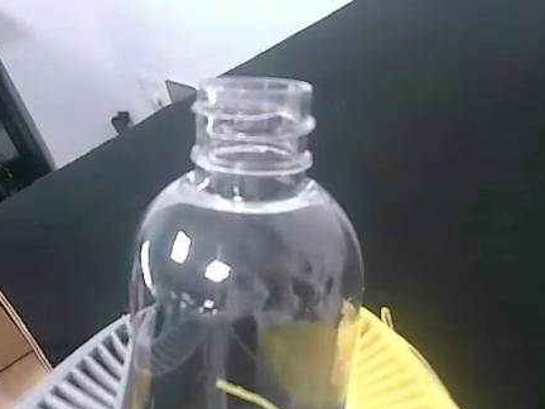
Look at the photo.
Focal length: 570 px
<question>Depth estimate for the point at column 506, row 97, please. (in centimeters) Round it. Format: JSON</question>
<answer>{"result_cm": 46}</answer>
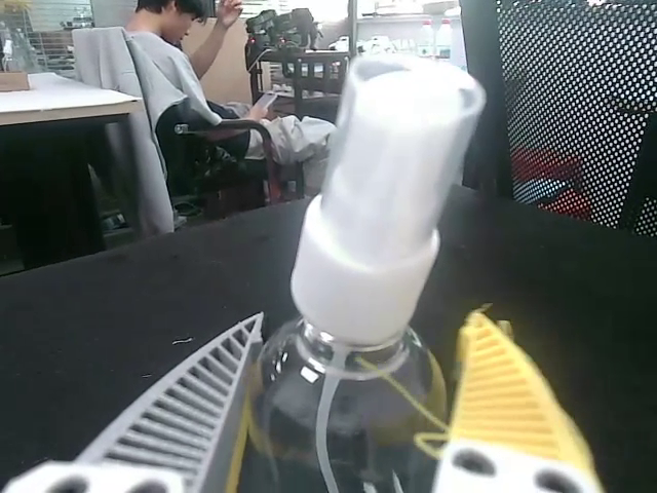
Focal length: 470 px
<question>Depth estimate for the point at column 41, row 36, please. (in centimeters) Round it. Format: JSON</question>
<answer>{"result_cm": 227}</answer>
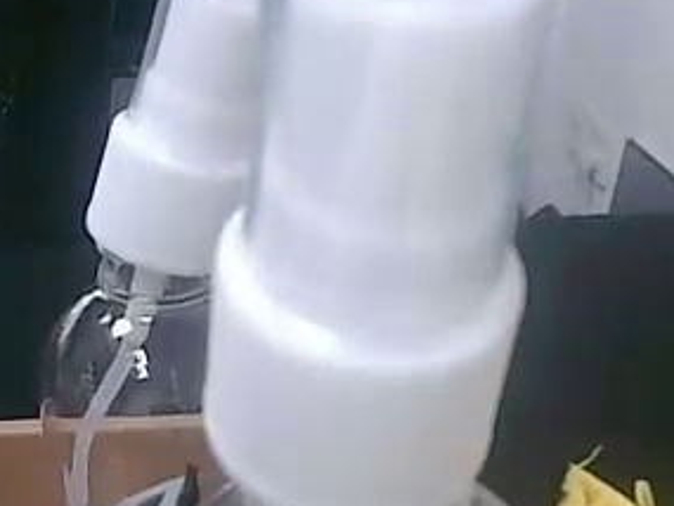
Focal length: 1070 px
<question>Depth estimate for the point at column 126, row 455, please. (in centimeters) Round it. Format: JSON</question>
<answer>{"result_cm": 17}</answer>
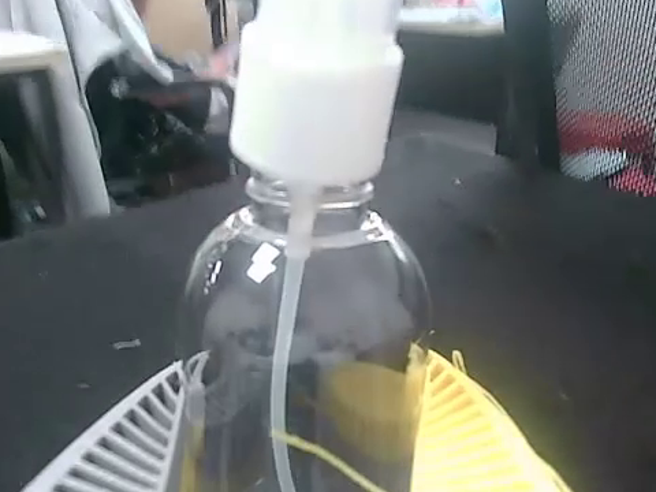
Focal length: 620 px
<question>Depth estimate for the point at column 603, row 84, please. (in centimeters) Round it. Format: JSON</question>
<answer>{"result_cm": 43}</answer>
